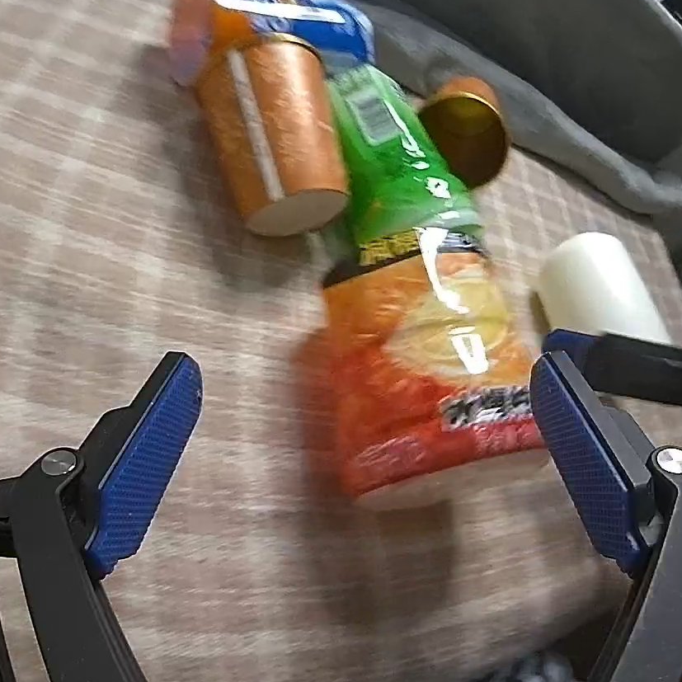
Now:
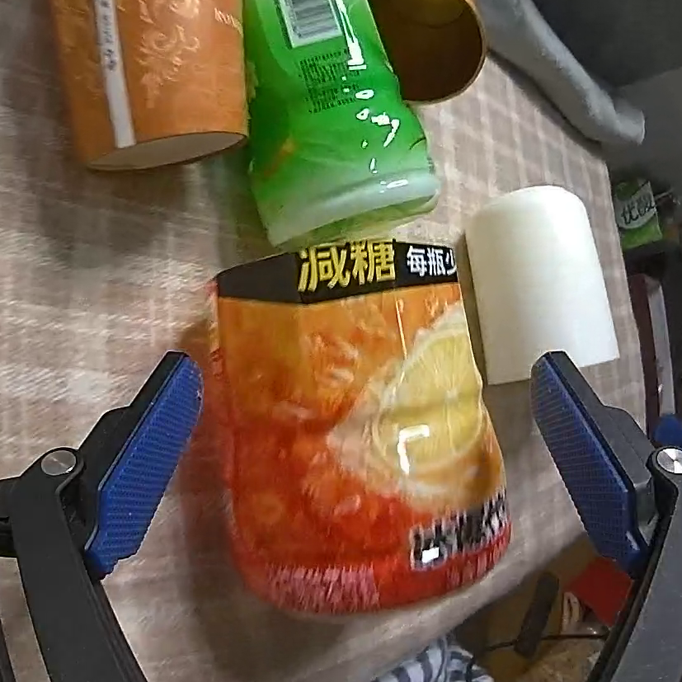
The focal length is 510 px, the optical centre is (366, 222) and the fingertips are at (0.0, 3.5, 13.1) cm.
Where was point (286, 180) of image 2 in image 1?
[376, 225]
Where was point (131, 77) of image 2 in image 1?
[276, 159]
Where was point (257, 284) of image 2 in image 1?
[342, 274]
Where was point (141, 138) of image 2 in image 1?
[287, 192]
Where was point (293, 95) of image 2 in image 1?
[375, 173]
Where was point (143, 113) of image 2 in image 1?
[286, 178]
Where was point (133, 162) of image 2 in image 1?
[277, 230]
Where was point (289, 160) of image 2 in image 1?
[377, 212]
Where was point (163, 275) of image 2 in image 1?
[299, 301]
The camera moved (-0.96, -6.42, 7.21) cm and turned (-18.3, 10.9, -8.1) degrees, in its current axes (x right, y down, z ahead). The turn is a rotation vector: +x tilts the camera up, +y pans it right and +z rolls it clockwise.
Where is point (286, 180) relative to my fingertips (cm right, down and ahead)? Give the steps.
In image 1: (376, 225)
Lens distortion: small
Corrected for the turn = (376, 225) rotated by (18.3, -10.9, 8.1) degrees = (287, 50)
Disparity in y = 50 - 180 = -130 px
Pixels from centre = 50 - 222 = -172 px
Depth = (focal length · move down - pixels from centre · move ahead) / disparity = (510 · (-6.42) - (-172) · 7.21) / (-130) = (-3274.2 - (-1240.12)) / (-130) = -2034.08 / (-130) = 15.6 cm
Right of the camera = (x - centre x) · depth / focal length = (286 - 366) · 15.6 / 510 = -2.4 cm
Down from the camera = (y - centre y) · depth / focal length = (180 - 222) · 15.6 / 510 = -1.3 cm
Offset = (right, down, depth) - fingertips = (-2.4, -1.3, 15.6) - (0.0, 3.5, 13.1) = (-2.4, -4.8, 2.5) cm
If I closed now, would that point be between the fingertips? no
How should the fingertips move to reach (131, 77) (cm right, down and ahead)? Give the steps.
In image 1: (276, 159)
Lens distortion: too large to triangulate
Depth by eye ≈ 11.6 cm
Right of the camera ≈ -6.0 cm
Down from the camera ≈ -3.7 cm
Offset = (right, down, depth) - fingertips = (-6.0, -3.7, 11.6) - (0.0, 3.5, 13.1) = (-6.0, -7.2, -1.5) cm
If I closed now, would that point be between the fingertips? no
